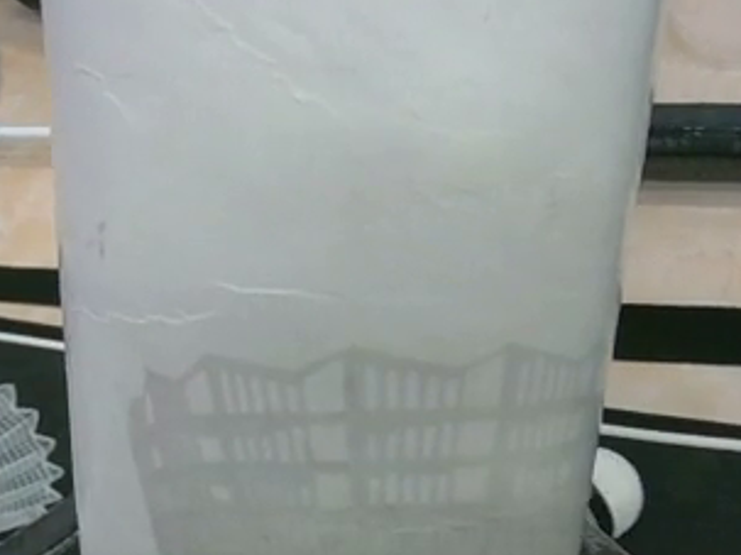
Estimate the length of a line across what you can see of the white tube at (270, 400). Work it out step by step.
Real span ≈ 4.8 cm
Edges: (72, 400), (600, 400)
Span in the image = 600 − 72 = 528 px
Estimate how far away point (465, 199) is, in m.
0.083
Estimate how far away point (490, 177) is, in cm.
8.3
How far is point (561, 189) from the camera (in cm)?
8.7
